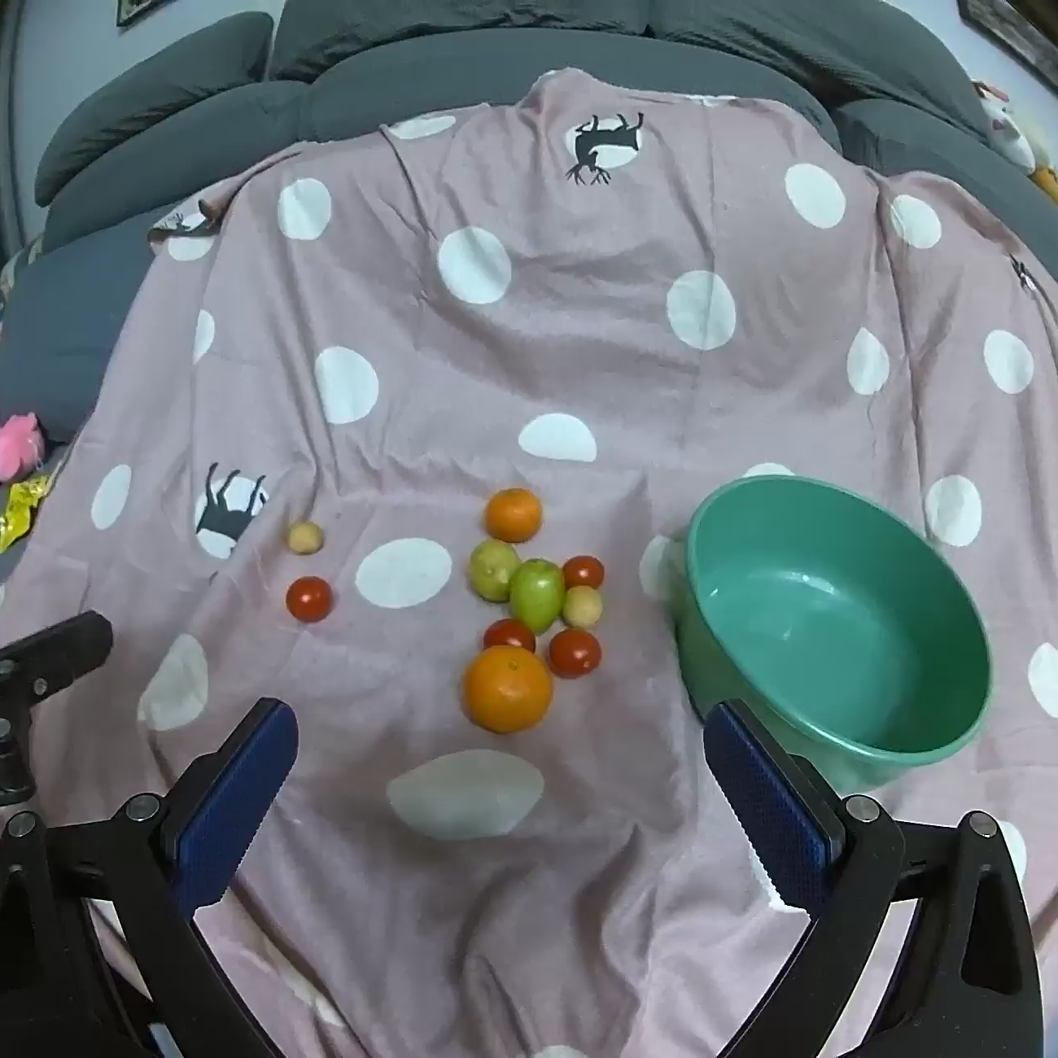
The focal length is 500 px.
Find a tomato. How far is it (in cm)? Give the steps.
Pixel: (574, 652)
Edges: (548, 653), (601, 653)
Span in the image = 601 - 548 = 53 px
Actual span ≈ 2.9 cm
Depth = focal length × actual span / span in the image = 500 × 2.9 / 53 = 27.4 cm
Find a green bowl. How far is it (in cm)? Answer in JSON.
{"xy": [818, 611], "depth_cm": 30.1}
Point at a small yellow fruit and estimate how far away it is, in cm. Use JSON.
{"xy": [583, 608], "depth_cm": 29.2}
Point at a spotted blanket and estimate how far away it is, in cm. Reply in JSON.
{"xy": [605, 299], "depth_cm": 37.6}
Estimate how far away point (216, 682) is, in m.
0.26
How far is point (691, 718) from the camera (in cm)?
22.2
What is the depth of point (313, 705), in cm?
26.1
